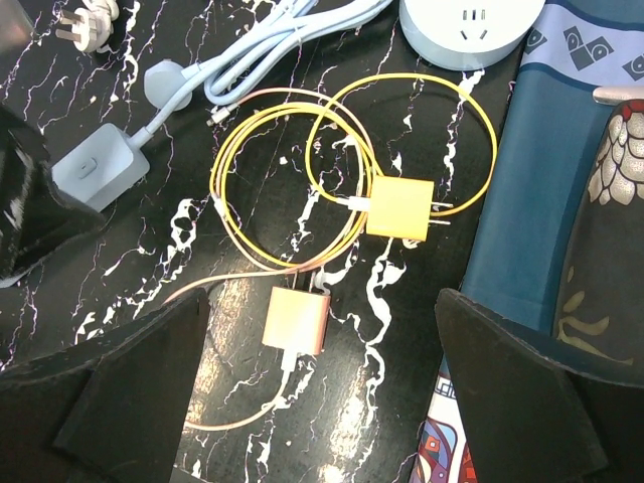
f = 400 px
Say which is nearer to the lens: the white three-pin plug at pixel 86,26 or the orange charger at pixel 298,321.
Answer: The orange charger.
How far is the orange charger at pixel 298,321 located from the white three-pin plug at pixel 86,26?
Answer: 30.4 cm.
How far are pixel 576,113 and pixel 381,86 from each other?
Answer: 14.3 cm.
